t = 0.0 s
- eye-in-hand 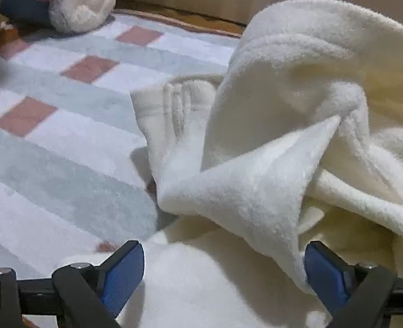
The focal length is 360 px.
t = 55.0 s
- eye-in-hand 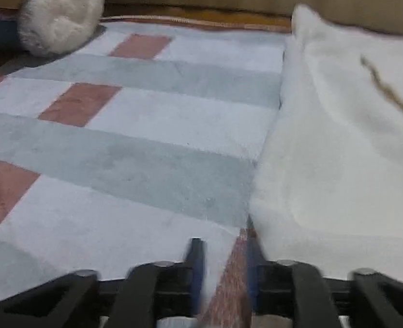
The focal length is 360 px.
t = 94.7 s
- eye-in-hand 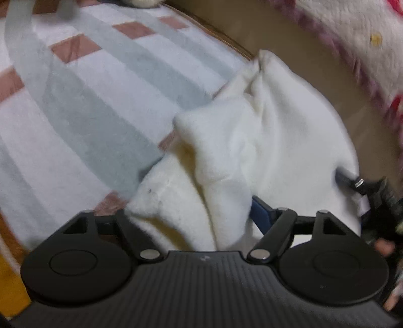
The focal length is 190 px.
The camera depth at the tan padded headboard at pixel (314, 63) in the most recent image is 40 centimetres.
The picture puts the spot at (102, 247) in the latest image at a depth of 6 centimetres.
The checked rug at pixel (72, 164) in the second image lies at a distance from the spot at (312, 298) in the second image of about 25 centimetres.
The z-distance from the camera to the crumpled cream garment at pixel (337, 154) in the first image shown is 15 centimetres.
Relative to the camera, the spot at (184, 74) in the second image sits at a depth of 38 centimetres.
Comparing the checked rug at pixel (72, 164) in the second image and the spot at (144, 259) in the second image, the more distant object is the checked rug at pixel (72, 164) in the second image.
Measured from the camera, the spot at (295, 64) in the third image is 43 centimetres away.
